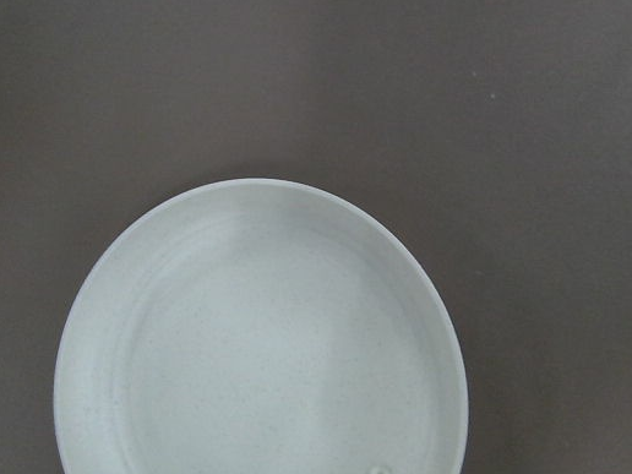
Seen from the camera, of the surface at [26, 297] and the surface at [317, 217] the further one is the surface at [26, 297].
Along the camera's viewing axis, the surface at [545, 97] is 11 inches out.
The camera is separated from the surface at [354, 77] by 12 inches.
The surface at [26, 297] and the surface at [626, 263] sit about 12 inches from each other.
The surface at [184, 196] sits 11 inches from the camera.
The segment joining the surface at [354, 77] and the surface at [327, 301] has a length of 5 inches.
The vector from the surface at [184, 196] to the surface at [545, 97] has a length of 7 inches.
Seen from the camera, the surface at [327, 301] lies at a depth of 11 inches.
